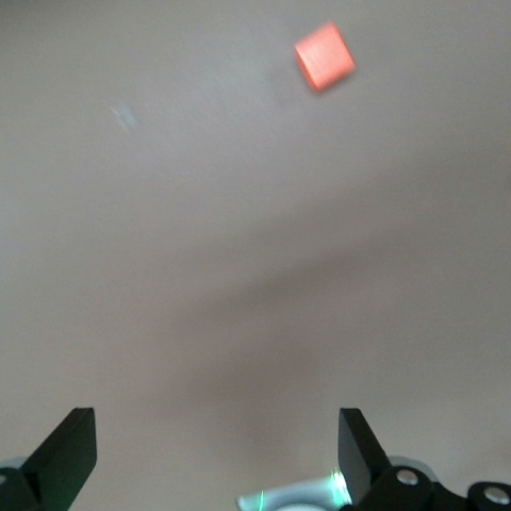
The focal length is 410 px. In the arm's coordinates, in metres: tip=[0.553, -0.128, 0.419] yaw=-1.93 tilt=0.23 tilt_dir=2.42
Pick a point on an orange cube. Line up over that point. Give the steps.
Orange cube: at (325, 61)
Spot straight below the gripper: (262, 214)
Gap right in the picture ≈ 0.075 m
Gap up in the picture ≈ 0.185 m
Picture right, in the arm's axes = (cos(yaw), sin(yaw)) = (cos(-1.93), sin(-1.93)) = (-0.352, -0.936)
Picture up, in the arm's axes = (-sin(yaw), cos(yaw)) = (0.936, -0.352)
Move = gap right × picture right + gap up × picture up = 0.075 × (-0.352, -0.936) + 0.185 × (0.936, -0.352) = (0.147, -0.135) m
Target = tip + move = (0.553, -0.128) + (0.147, -0.135) = (0.700, -0.263) m
Length of the move = √(0.147² + (-0.135)²) = 0.200 m
Already lined up (within 0.02 m)? 0.200 ≥ 0.02, so no
